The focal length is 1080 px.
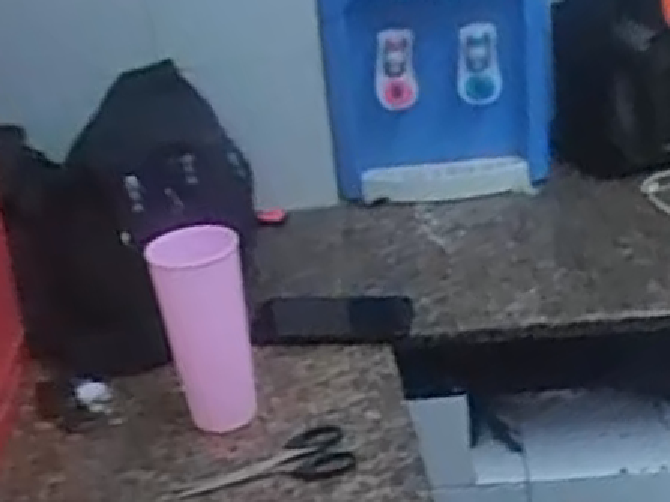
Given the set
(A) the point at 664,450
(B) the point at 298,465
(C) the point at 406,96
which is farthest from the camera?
(C) the point at 406,96

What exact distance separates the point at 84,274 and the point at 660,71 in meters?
0.722

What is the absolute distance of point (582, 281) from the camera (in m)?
1.130

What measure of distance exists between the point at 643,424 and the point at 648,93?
1.304ft

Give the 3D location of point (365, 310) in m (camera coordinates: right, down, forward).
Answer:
(0.032, 0.062, 1.111)

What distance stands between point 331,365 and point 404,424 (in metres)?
0.128

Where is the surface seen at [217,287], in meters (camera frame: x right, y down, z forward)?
(-0.100, 0.031, 0.913)

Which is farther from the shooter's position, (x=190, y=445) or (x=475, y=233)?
(x=475, y=233)

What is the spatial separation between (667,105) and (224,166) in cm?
56.2

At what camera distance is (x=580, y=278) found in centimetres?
113.7

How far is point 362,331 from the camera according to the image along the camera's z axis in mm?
1081

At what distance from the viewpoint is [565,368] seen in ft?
3.609

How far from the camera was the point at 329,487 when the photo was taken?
0.856 m

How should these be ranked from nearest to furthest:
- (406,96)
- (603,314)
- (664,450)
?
1. (603,314)
2. (664,450)
3. (406,96)

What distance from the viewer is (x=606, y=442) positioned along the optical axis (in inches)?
46.46

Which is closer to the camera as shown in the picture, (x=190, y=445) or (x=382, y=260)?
(x=190, y=445)

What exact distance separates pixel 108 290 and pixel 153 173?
0.419 feet

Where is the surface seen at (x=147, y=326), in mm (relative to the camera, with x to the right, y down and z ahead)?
(-193, 79, 1113)

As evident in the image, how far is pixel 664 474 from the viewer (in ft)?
3.768

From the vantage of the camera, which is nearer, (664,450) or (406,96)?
(664,450)

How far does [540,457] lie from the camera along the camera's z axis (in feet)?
3.873

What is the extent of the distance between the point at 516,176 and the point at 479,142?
6.1cm

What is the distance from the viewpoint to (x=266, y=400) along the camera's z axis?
1.001 m
